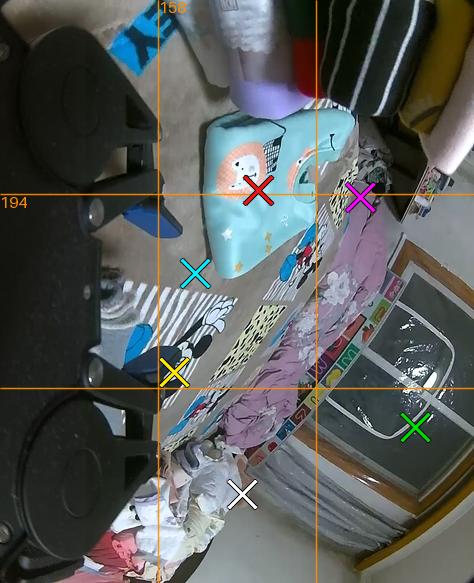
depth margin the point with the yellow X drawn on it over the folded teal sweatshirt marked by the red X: 0.23m.
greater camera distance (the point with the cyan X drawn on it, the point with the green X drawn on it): The point with the green X drawn on it.
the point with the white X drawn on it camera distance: 1.48m.
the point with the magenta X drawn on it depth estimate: 1.23m.
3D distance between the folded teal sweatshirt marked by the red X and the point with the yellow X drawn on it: 0.37m.
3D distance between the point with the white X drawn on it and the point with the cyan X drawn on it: 1.79m.
